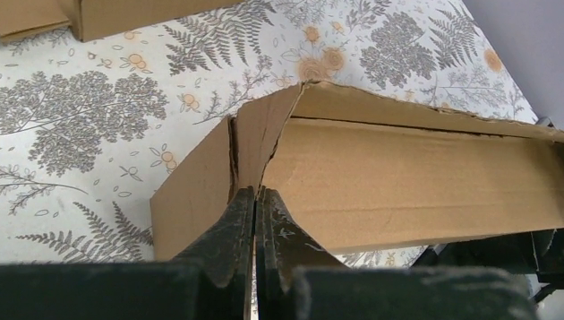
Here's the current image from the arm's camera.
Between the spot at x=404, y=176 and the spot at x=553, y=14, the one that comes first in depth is the spot at x=404, y=176.
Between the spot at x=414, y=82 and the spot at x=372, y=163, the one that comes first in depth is the spot at x=372, y=163.
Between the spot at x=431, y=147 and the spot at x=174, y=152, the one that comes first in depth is the spot at x=431, y=147.
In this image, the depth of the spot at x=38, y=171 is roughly 0.28 meters.
